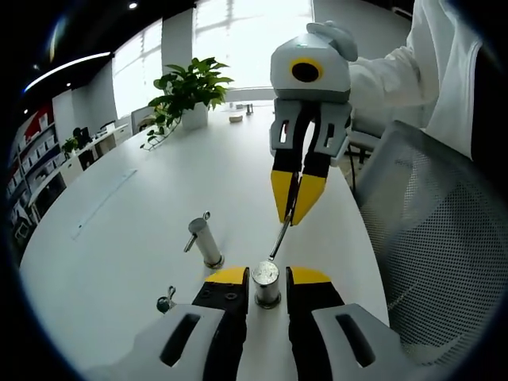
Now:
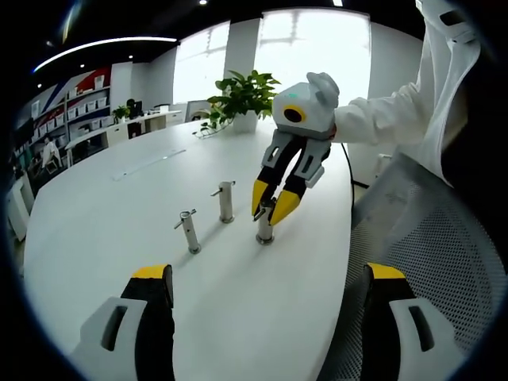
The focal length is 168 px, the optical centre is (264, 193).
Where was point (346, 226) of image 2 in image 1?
[356, 218]
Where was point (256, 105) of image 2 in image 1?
[203, 95]
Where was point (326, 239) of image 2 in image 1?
[343, 244]
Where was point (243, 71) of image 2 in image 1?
[181, 64]
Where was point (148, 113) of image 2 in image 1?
[95, 137]
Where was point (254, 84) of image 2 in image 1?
[196, 74]
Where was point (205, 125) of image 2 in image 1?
[151, 133]
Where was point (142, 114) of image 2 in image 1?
[90, 140]
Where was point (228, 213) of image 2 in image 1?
[215, 254]
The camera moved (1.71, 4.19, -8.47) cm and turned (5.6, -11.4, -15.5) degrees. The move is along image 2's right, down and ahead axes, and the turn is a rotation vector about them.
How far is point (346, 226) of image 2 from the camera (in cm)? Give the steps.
In image 1: (356, 218)
Lens distortion: too large to triangulate
Depth by eye ~ 28.4 cm
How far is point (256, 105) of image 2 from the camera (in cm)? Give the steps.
In image 1: (203, 95)
Lens distortion: too large to triangulate
Depth by eye ~ 76.2 cm
